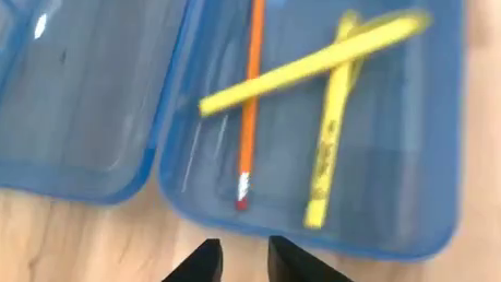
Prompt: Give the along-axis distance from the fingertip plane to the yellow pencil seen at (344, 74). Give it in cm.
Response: about 11.9 cm

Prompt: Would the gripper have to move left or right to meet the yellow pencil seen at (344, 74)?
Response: right

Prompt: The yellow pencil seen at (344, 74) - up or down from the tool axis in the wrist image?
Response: up

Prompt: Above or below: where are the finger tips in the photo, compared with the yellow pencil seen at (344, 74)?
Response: below

